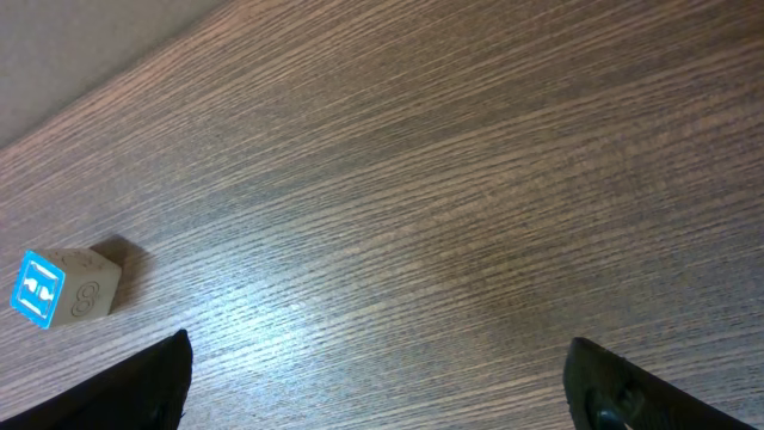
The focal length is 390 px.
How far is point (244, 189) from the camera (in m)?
0.187
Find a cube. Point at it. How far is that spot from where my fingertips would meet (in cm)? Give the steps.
Where the fingertips would meet: pixel (377, 355), depth ≈ 9.5 cm
Cube: pixel (67, 281), depth ≈ 17.7 cm
Ahead = object depth − fingertip depth = 17.7 − 9.5 = 8.2 cm
Right of the fingertips ≈ -14.4 cm
Down from the fingertips ≈ -0.3 cm
Straight-line distance = √(ahead² + right² + down²) = √(8.2² + (-14.4)² + (-0.3)²) = 16.6 cm
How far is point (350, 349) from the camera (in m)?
0.168
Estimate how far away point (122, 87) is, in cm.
21.0
